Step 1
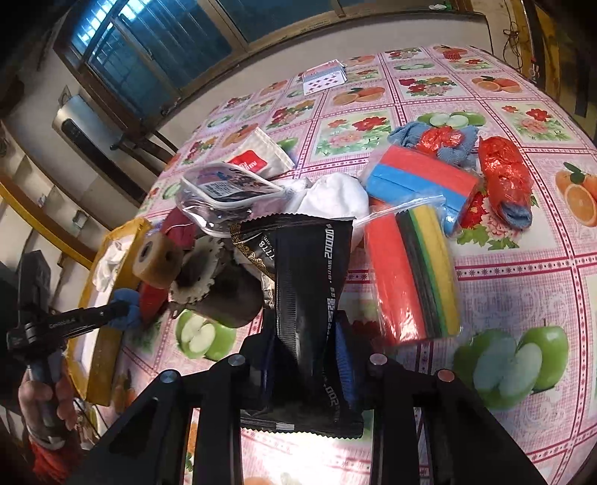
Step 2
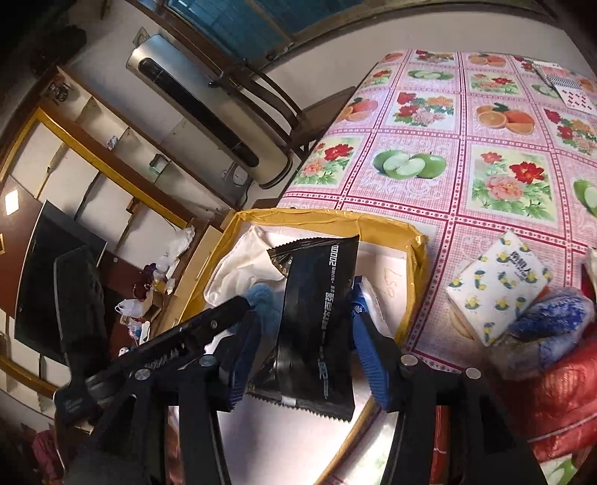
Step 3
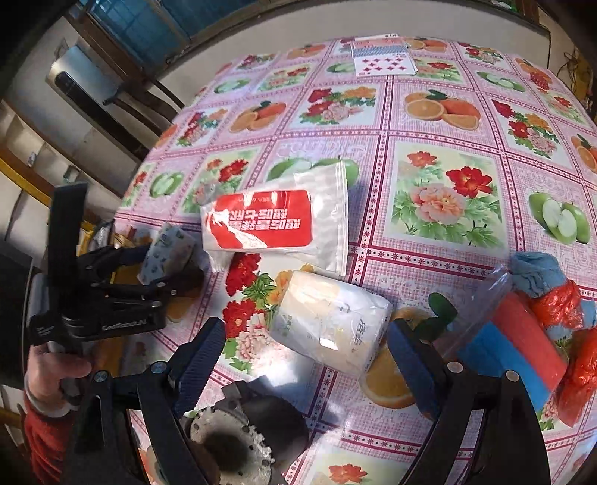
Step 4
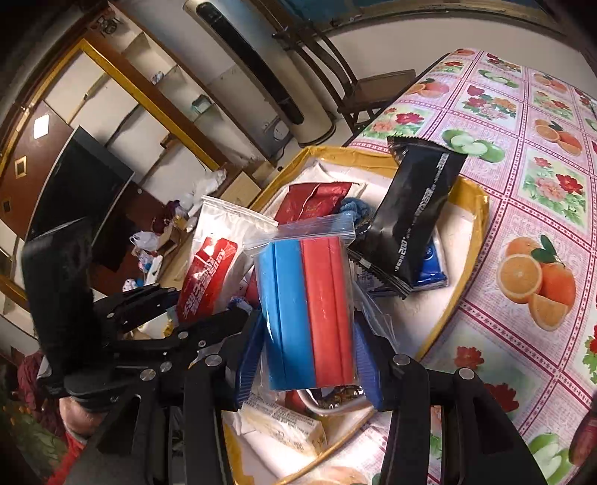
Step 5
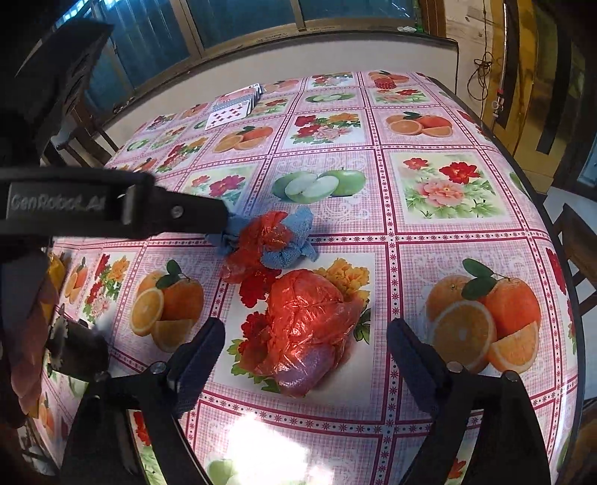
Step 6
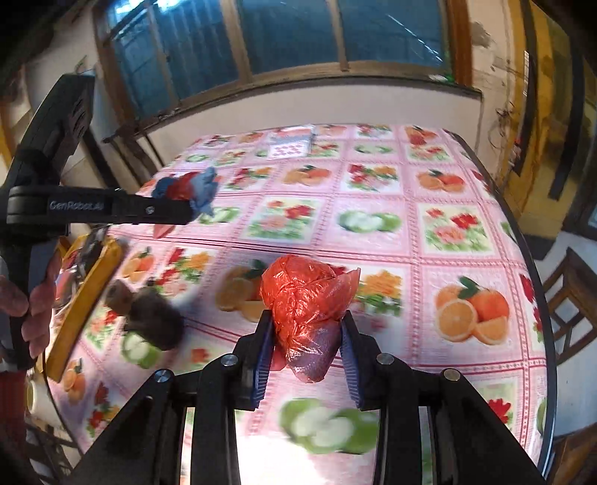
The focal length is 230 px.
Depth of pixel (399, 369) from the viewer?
2.7 inches
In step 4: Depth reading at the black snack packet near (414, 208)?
5.9 inches
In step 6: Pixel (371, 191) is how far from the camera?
13.7 inches
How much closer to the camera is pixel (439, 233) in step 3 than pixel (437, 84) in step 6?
26.2 inches
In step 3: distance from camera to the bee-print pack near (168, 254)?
7.8 inches
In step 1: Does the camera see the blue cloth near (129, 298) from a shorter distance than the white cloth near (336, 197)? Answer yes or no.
No
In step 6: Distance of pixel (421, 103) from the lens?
36.4 inches
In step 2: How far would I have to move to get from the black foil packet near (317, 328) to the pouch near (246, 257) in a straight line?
6.5 inches
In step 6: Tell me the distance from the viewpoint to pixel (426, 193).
12.6 inches
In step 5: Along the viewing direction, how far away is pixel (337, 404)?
4.2 inches
